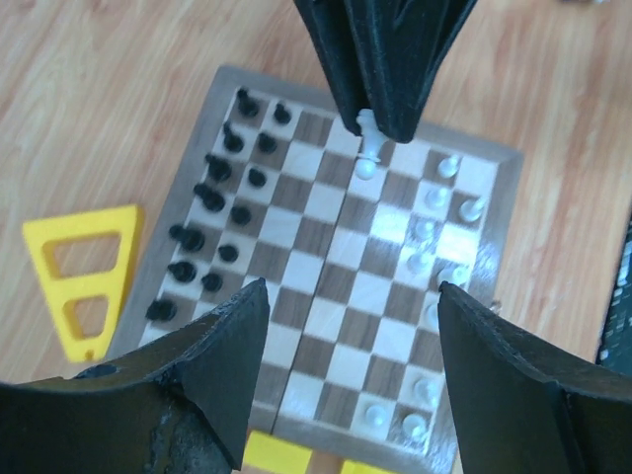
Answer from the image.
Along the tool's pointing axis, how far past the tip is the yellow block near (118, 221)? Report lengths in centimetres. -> About 16.0 cm.
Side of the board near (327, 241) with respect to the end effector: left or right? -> Hmm, left.
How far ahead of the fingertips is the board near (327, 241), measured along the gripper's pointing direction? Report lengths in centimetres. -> Around 14.5 cm forward.
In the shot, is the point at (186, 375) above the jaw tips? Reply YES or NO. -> NO.
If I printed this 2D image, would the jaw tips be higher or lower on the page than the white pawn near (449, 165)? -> The jaw tips are lower in the 2D image.
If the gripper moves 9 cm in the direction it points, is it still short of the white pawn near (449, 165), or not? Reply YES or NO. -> YES
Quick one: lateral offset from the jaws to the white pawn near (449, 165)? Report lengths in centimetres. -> Approximately 8.1 cm to the right.
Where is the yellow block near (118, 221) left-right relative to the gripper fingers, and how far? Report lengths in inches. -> 8.0 in to the left, approximately.
